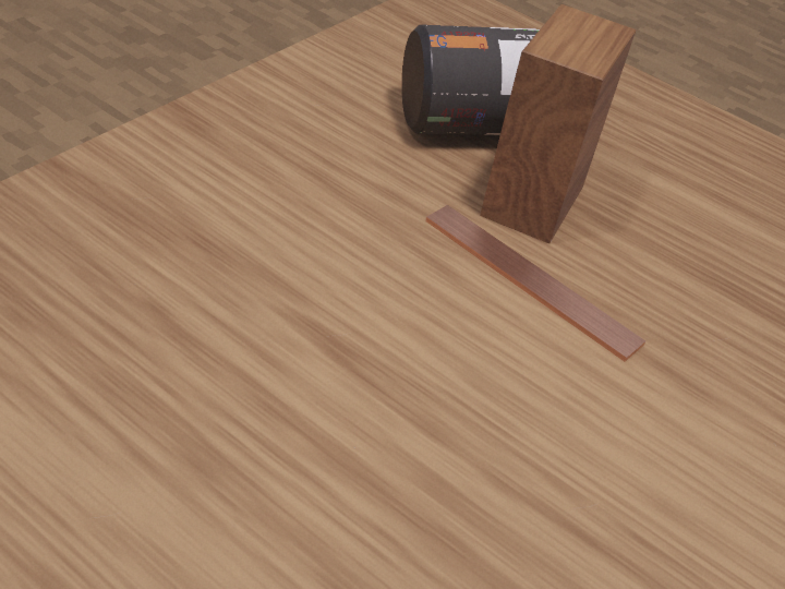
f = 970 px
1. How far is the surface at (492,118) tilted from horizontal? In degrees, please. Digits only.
80
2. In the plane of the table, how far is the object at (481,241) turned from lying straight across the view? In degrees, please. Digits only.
44
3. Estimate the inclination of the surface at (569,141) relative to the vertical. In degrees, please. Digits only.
0
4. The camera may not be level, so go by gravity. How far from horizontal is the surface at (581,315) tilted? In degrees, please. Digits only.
0
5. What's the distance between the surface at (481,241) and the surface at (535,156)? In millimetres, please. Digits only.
63
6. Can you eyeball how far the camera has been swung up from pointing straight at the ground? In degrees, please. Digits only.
47
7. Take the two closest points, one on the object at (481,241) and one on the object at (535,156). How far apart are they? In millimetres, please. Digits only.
12
